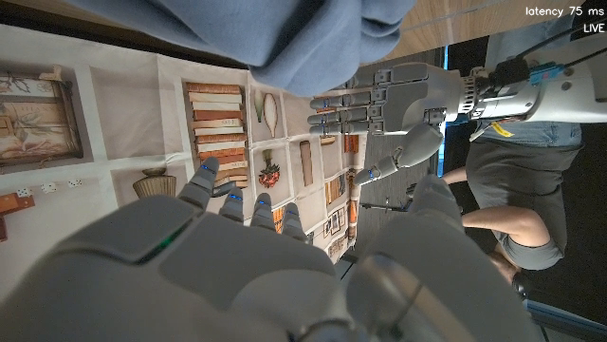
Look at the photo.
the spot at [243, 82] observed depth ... 55 centimetres
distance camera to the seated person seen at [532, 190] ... 87 centimetres
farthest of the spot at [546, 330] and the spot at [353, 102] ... the spot at [546, 330]
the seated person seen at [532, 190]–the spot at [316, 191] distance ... 89 centimetres
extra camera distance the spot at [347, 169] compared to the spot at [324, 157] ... 19 centimetres
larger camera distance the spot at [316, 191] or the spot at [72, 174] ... the spot at [316, 191]
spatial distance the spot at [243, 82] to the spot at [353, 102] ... 35 centimetres
